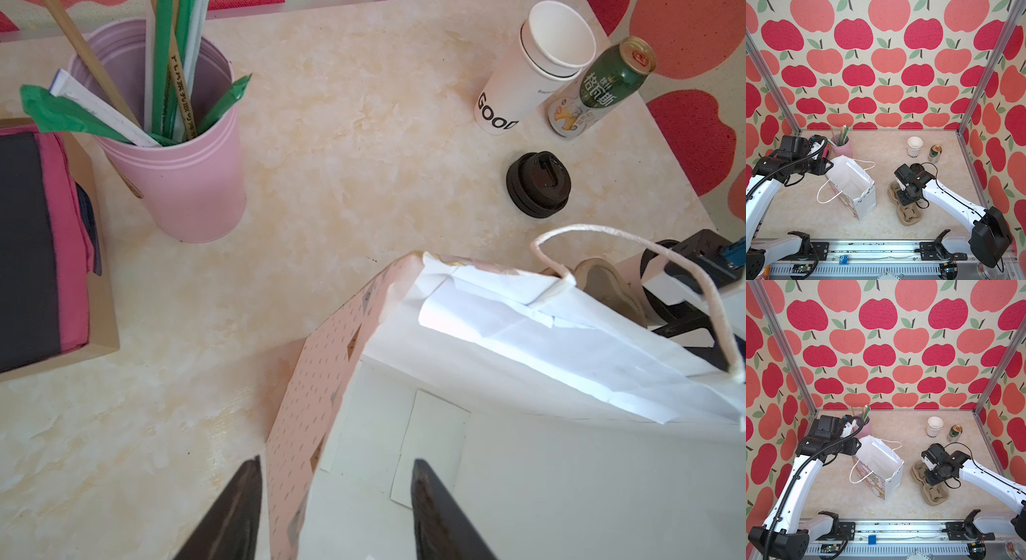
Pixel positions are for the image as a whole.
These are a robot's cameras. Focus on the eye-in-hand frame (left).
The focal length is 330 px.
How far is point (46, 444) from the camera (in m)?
0.296
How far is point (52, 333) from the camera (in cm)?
27.9
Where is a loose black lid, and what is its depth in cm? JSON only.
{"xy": [536, 184], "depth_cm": 44.6}
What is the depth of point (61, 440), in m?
0.299
